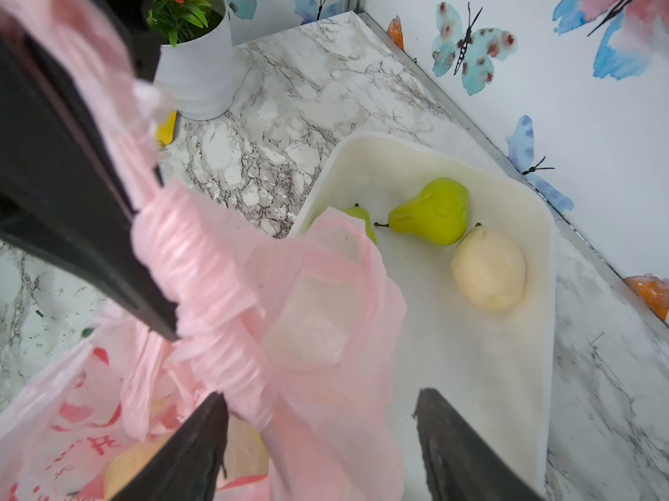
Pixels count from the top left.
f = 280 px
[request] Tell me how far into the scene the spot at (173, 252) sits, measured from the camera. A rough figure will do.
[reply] 0.06 m
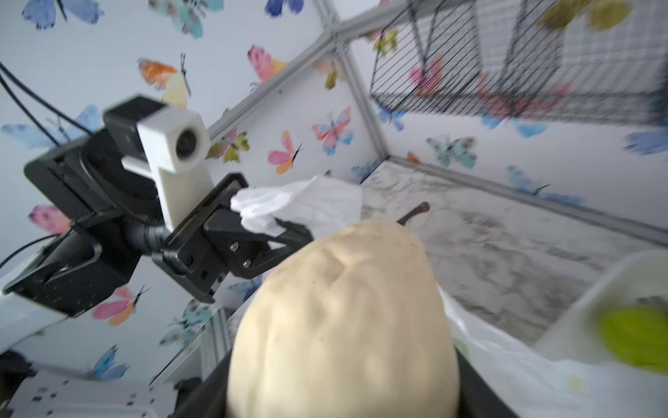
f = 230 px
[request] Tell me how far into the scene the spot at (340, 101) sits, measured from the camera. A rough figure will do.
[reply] 0.73 m
